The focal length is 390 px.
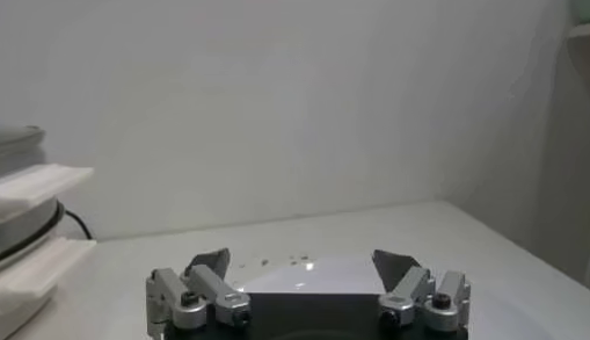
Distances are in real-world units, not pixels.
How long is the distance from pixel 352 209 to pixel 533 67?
1.367 ft

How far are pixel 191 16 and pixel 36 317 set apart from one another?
0.455 metres

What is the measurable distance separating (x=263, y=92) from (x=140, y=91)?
7.57 inches

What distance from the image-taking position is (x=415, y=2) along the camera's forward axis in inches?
24.92

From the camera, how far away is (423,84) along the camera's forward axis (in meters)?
0.671

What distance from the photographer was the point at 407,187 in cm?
71.5

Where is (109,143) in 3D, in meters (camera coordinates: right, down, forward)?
(-0.297, -0.043, 0.606)

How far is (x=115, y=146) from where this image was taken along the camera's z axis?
608mm

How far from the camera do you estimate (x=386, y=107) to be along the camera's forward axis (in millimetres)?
669

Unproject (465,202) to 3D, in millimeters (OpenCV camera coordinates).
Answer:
(328, 63, 748)

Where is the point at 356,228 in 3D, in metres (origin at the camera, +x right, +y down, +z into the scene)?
(0.098, 0.093, 0.622)

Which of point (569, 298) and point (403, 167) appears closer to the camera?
point (569, 298)

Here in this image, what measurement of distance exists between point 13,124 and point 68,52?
0.146 metres

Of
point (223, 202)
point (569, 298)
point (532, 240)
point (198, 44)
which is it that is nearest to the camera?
point (569, 298)

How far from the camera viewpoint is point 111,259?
22.56 inches

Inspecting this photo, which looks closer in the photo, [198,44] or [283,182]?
[198,44]

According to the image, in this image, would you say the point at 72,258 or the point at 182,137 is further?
the point at 182,137

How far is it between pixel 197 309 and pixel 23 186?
6.62 inches

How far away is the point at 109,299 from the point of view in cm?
46.7

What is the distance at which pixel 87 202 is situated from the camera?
622 millimetres

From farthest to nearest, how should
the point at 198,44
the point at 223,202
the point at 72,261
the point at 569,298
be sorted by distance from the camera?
the point at 223,202 → the point at 198,44 → the point at 569,298 → the point at 72,261

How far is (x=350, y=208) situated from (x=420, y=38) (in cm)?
31.4

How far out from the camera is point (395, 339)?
0.135 metres
